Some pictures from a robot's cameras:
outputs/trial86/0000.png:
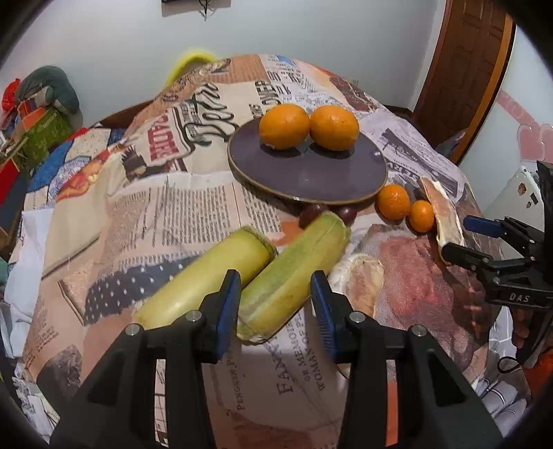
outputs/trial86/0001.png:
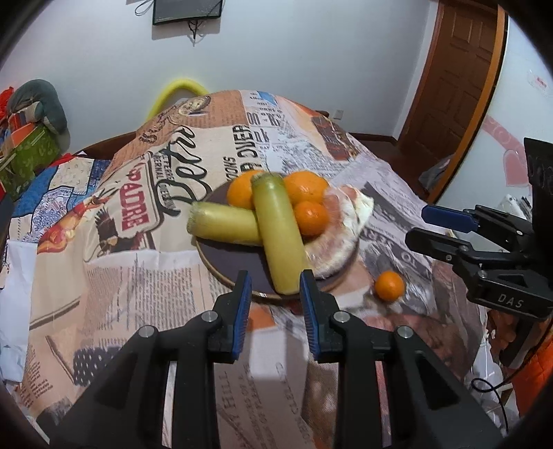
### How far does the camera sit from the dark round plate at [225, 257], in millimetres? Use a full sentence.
The camera is separated from the dark round plate at [225, 257] by 212 millimeters.

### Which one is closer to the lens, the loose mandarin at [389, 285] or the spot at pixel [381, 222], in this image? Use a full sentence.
In the comparison between the loose mandarin at [389, 285] and the spot at pixel [381, 222], the closer to the camera is the loose mandarin at [389, 285].

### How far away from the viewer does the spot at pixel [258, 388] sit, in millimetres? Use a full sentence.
In camera coordinates, the spot at pixel [258, 388] has a depth of 132 millimeters.

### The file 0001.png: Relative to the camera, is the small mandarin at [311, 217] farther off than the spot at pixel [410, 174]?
No.

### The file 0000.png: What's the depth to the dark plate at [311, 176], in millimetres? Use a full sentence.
The dark plate at [311, 176] appears at a camera distance of 231 millimeters.

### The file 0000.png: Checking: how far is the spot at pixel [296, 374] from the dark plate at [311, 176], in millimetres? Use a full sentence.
The direct distance between the spot at pixel [296, 374] and the dark plate at [311, 176] works out to 193 millimeters.

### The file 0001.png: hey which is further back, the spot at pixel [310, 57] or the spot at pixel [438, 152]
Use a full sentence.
Seen from the camera, of the spot at pixel [310, 57] and the spot at pixel [438, 152] the further one is the spot at pixel [438, 152].

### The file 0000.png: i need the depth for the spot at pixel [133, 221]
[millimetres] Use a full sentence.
Looking through the camera, the spot at pixel [133, 221] is about 168 millimeters away.

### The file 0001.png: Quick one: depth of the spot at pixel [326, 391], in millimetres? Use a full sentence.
From the lens, the spot at pixel [326, 391] is about 131 millimeters away.

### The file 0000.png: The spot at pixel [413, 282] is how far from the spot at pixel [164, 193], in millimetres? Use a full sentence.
The 3D distance between the spot at pixel [164, 193] and the spot at pixel [413, 282] comes to 246 millimeters.

